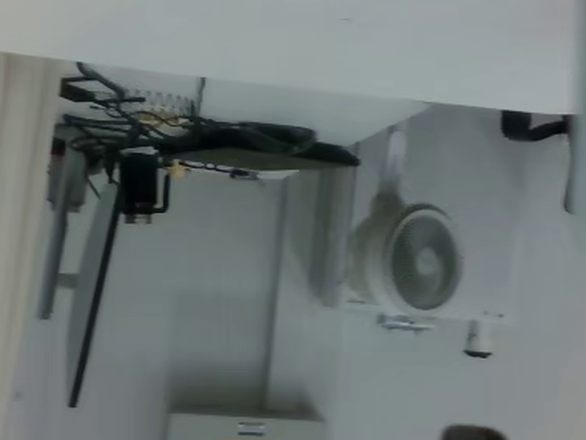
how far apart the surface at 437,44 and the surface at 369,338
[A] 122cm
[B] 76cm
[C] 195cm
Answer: [C] 195cm
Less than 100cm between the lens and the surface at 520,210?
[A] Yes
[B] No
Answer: [B] No
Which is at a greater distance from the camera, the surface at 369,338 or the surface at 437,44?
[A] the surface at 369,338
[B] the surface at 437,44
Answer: [A] the surface at 369,338
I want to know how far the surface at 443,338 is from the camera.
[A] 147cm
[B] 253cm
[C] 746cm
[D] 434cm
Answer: [B] 253cm
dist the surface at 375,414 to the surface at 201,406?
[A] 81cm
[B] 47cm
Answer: [B] 47cm
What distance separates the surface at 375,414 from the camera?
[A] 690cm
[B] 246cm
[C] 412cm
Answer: [B] 246cm
